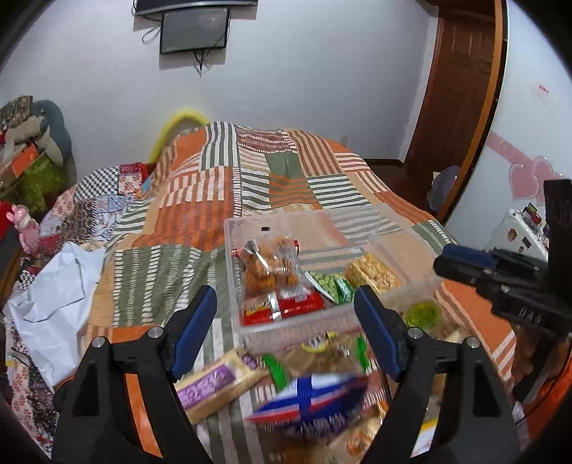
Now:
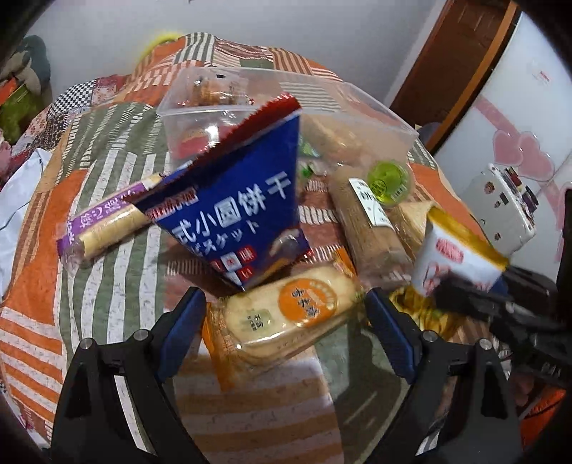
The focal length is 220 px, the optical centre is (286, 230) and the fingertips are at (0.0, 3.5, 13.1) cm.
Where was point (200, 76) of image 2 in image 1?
[249, 241]
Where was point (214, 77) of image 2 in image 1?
[260, 233]
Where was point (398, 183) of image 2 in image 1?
[431, 320]
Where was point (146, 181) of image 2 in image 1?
[226, 360]
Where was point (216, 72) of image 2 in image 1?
[260, 224]
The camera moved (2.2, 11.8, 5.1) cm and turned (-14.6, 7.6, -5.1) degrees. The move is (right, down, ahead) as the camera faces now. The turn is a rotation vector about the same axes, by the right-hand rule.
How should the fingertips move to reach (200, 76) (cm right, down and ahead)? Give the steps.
Match in image 1: (249, 241)
Lens distortion: too large to triangulate
Estimated depth ≈ 19.0 cm
Right of the camera ≈ -9.8 cm
Down from the camera ≈ -17.5 cm
From the fingertips = (right, down, depth) - fingertips = (-9.8, -17.5, 19.0) - (0.0, 3.5, 13.1) = (-9.8, -21.0, 5.9) cm
If I closed now, would that point be between the fingertips? no
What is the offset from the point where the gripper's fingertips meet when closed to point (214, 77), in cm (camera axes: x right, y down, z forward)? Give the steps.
Match in image 1: (260, 233)
Lens distortion: too large to triangulate
Estimated depth ≈ 21.4 cm
Right of the camera ≈ -8.9 cm
Down from the camera ≈ -19.1 cm
From the fingertips = (right, down, depth) - fingertips = (-8.9, -19.1, 21.4) - (0.0, 3.5, 13.1) = (-8.9, -22.6, 8.3) cm
If I closed now, would that point be between the fingertips? no
